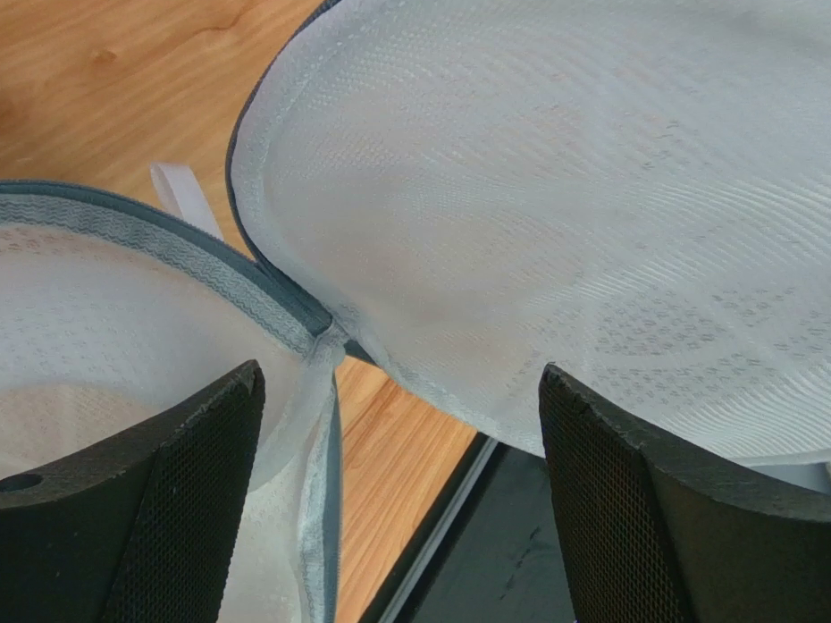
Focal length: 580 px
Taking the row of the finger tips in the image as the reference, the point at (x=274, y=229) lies above it.
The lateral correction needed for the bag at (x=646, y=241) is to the right.
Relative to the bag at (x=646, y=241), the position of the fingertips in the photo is lower.
